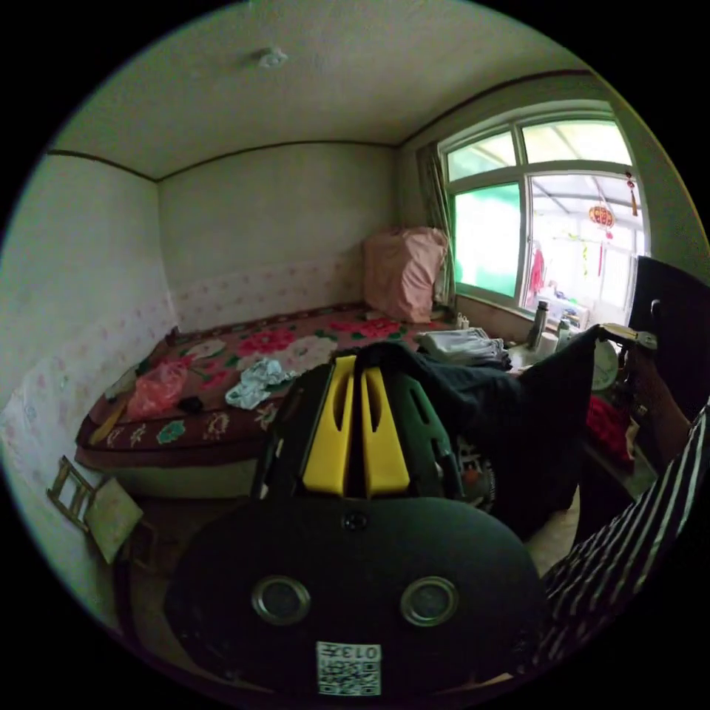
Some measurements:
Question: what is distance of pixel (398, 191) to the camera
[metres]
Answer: Maybe 2.05 metres.

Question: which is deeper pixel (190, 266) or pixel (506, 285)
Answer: The more distant is pixel (190, 266).

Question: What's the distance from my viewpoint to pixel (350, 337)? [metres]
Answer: 1.60 metres.

